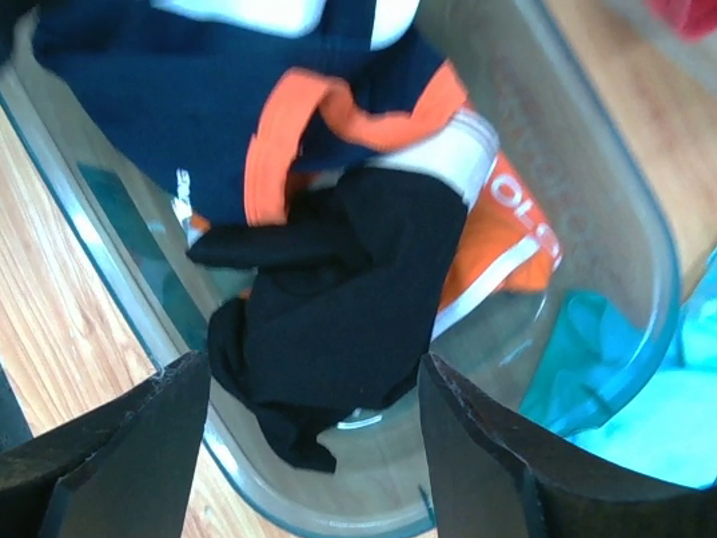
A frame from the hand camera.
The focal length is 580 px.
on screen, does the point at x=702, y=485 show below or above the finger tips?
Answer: below
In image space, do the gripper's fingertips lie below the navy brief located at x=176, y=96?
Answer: yes
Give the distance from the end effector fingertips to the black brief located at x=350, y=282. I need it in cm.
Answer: 10.4
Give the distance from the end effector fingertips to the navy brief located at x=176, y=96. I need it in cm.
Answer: 15.9
